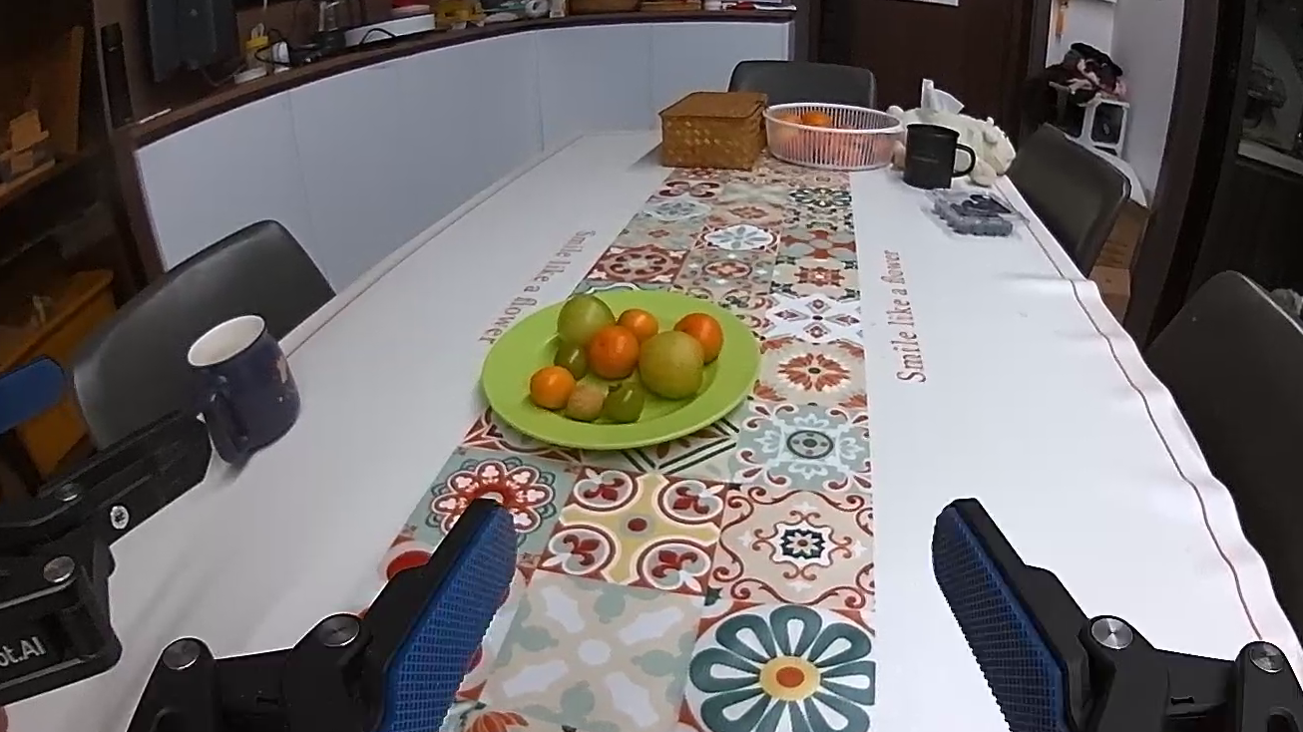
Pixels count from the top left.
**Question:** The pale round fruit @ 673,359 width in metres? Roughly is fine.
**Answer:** 0.05 metres

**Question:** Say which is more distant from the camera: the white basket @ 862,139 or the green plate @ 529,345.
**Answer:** the white basket

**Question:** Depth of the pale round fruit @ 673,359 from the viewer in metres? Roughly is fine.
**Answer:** 0.45 metres

